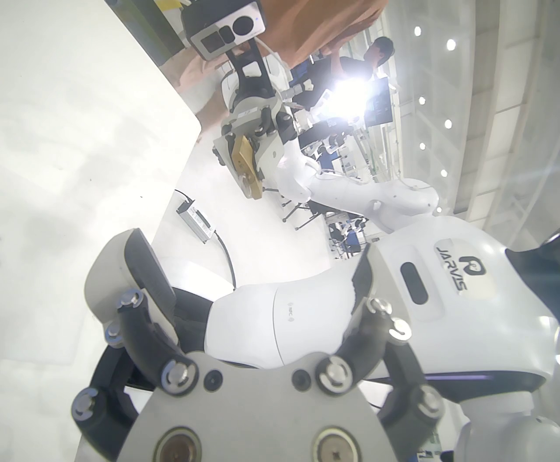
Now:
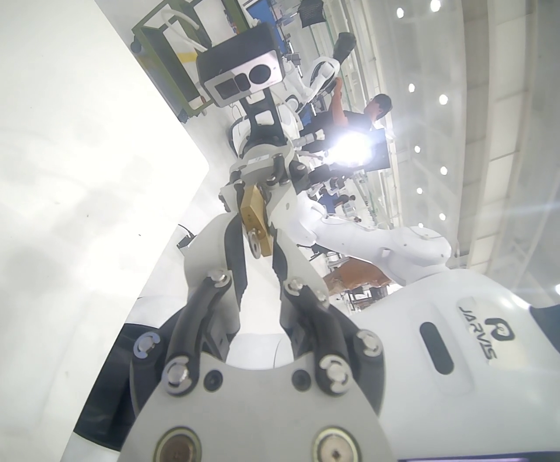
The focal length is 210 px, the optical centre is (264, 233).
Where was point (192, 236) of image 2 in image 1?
[191, 201]
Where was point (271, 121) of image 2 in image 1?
[258, 73]
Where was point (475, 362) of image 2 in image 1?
[447, 293]
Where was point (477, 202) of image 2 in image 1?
[480, 157]
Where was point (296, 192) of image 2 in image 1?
[283, 142]
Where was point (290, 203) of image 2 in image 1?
[276, 151]
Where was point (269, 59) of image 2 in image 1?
[251, 10]
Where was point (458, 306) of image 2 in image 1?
[435, 247]
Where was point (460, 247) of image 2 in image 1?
[458, 203]
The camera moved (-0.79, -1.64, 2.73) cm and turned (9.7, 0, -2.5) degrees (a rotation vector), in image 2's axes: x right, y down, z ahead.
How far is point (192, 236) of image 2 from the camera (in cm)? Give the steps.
Match in image 1: (191, 201)
Lens distortion: small
Without the rotation = (191, 201) rotated by (-9.7, 0, 2.5) degrees = (193, 234)
Disparity in y = 234 - 236 = -2 px, too small to triangulate
Estimated depth ≈ 132.3 cm
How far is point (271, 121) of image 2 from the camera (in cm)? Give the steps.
Match in image 1: (258, 73)
Lens distortion: small
Without the rotation = (258, 73) rotated by (-9.7, 0, 2.5) degrees = (264, 123)
Disparity in x = 264 - 271 = -7 px, too small to triangulate
Estimated depth ≈ 24.2 cm
